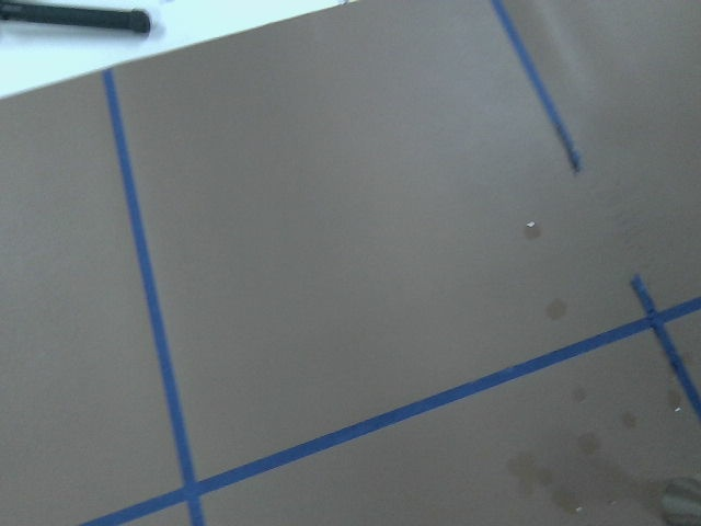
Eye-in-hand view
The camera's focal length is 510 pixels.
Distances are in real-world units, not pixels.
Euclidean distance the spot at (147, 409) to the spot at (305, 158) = 25.7 cm
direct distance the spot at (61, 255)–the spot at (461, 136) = 38.0 cm
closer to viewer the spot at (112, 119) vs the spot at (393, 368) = The spot at (393, 368)
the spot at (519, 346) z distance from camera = 42.7 cm
